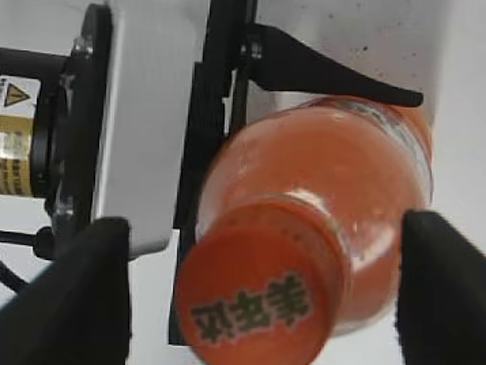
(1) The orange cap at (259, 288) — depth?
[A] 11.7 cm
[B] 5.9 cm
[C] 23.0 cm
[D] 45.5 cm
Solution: [A]
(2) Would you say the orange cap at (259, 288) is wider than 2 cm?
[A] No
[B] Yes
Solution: [B]
